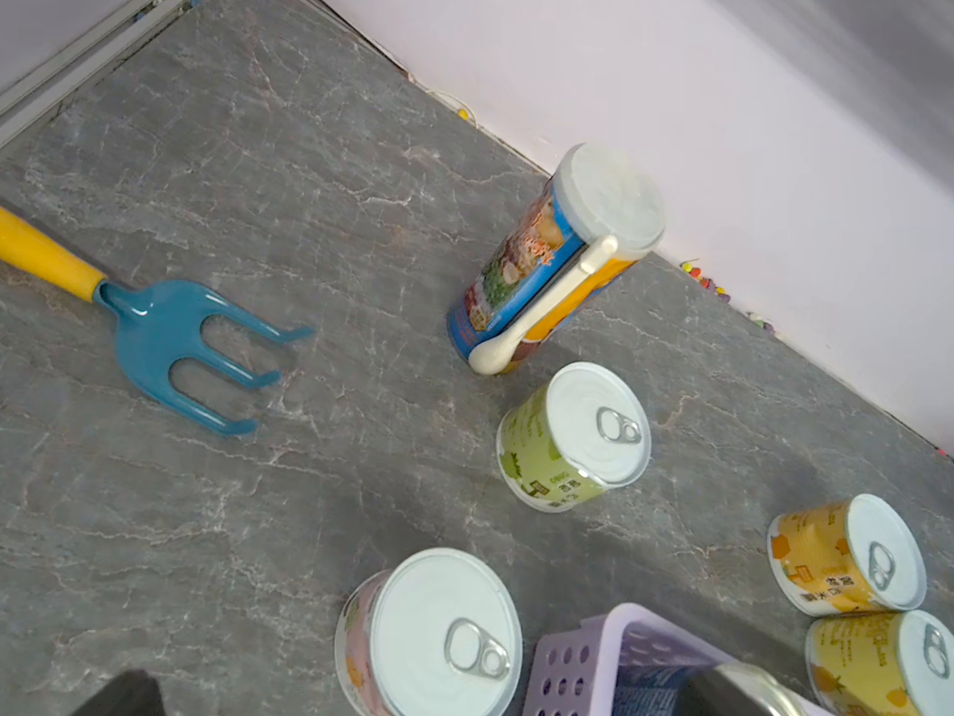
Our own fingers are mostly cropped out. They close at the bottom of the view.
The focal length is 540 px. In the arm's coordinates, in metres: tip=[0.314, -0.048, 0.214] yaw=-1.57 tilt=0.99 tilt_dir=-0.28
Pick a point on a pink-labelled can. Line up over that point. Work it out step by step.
Pink-labelled can: at (427, 637)
Where the gripper would land: (248, 690)
Gap right in the picture ≈ 0.068 m
Gap up in the picture ≈ 0.020 m
Picture right, in the arm's axes = (cos(yaw), sin(yaw)) = (cos(-1.57), sin(-1.57)) = (0.001, -1.000)
Picture up, in the arm's axes = (-sin(yaw), cos(yaw)) = (1.000, 0.001)
Move = gap right × picture right + gap up × picture up = 0.068 × (0.001, -1.000) + 0.020 × (1.000, 0.001) = (0.020, -0.068) m
Goal = tip + move = (0.314, -0.048) + (0.020, -0.068) = (0.334, -0.116) m
Length of the move = √(0.020² + (-0.068)²) = 0.071 m
Already lined up (within 0.02 m)? 0.071 ≥ 0.02, so no
